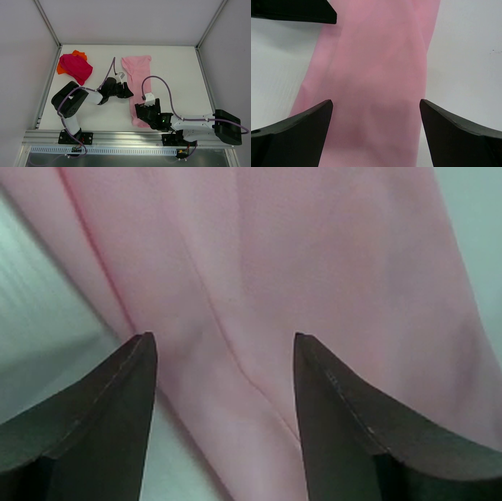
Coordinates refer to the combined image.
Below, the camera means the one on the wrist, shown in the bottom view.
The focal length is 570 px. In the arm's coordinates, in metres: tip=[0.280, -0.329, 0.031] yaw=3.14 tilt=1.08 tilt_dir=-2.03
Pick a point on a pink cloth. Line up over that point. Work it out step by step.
Pink cloth: pixel (241, 170)
Going straight down, the gripper lands at: (178, 341)
Error right in the image ≈ 0.021 m
Error up in the image ≈ 0.052 m
Image right, in the arm's axes = (cos(yaw), sin(yaw)) = (cos(3.14), sin(3.14)) = (-1.000, 0.002)
Image up, in the arm's axes = (-sin(yaw), cos(yaw)) = (-0.002, -1.000)
Move = error right × image right + error up × image up = 0.021 × (-1.000, 0.002) + 0.052 × (-0.002, -1.000) = (-0.021, -0.052) m
New position = tip + move = (0.280, -0.329) + (-0.021, -0.052) = (0.259, -0.381) m
Distance to move = √((-0.021)² + (-0.052)²) = 0.056 m
Lined up before moving (within 0.02 m)? 0.056 ≥ 0.02, so no
